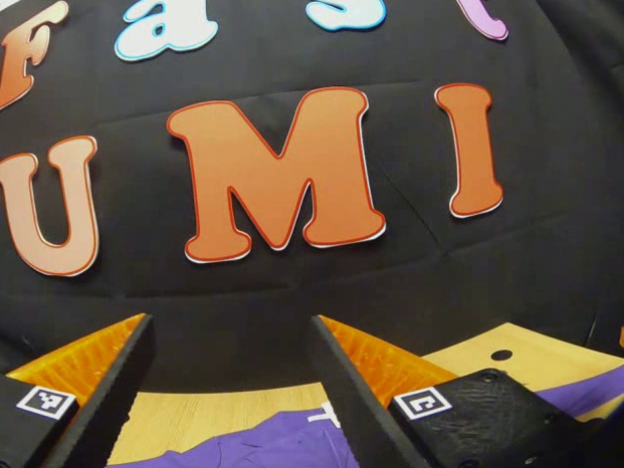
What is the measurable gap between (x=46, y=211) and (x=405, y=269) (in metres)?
0.758

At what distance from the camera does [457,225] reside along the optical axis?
59.3cm

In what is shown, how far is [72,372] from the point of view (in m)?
0.080

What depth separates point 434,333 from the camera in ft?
2.368

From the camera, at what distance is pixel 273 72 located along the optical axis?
0.521m

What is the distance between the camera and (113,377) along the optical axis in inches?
3.34

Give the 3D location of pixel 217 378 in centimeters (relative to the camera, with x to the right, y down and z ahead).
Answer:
(-18.5, 37.2, 63.1)

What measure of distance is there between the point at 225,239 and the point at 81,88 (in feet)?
1.581

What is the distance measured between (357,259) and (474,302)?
34.7 centimetres

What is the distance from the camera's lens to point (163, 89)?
508 millimetres

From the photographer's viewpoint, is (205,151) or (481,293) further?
(481,293)

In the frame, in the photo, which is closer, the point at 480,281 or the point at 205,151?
the point at 205,151

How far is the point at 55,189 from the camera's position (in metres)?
0.495

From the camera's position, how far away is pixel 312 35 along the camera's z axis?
0.518 metres

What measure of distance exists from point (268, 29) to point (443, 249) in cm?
60.5

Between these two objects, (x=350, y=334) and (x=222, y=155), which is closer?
(x=350, y=334)

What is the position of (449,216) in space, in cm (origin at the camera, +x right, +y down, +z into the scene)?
(27.1, -2.9, 58.8)

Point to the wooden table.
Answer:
(492, 352)
